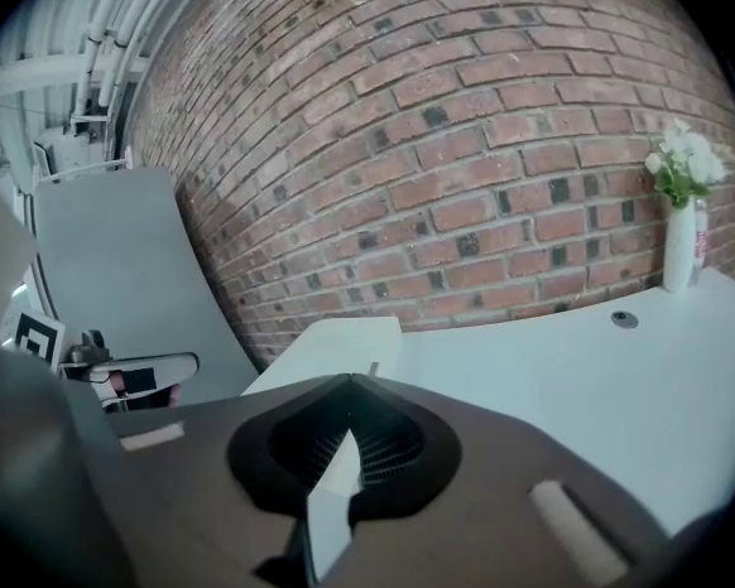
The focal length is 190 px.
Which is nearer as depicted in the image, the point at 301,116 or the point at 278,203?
the point at 301,116

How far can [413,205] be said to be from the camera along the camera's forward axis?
325 mm

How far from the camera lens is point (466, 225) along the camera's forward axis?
12.27 inches

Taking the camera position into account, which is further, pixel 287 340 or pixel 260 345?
pixel 260 345

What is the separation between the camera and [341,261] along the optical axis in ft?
1.396

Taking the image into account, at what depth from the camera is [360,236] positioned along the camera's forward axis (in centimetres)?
38.4

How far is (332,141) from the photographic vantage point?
0.309 metres

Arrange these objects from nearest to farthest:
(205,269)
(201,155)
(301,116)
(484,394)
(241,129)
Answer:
(484,394) < (301,116) < (241,129) < (201,155) < (205,269)

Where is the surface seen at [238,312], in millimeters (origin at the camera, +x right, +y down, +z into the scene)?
(-522, 78, 676)

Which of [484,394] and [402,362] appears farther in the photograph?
[402,362]

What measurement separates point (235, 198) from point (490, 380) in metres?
0.730

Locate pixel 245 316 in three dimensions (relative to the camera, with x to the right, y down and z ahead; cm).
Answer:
(-47.7, 9.1, 66.5)

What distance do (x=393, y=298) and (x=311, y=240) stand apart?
233 millimetres

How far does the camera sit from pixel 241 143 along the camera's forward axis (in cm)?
35.6

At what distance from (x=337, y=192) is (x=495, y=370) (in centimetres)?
43.7

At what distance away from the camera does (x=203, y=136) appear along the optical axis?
0.373m

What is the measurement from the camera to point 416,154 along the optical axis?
0.927ft

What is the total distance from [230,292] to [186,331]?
223 millimetres

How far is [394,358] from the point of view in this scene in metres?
0.380

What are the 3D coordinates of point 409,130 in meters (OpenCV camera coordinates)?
(0.078, -0.282, 0.265)

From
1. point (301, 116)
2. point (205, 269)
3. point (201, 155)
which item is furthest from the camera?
point (205, 269)

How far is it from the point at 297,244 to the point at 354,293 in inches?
7.34

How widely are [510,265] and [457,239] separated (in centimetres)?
11.5
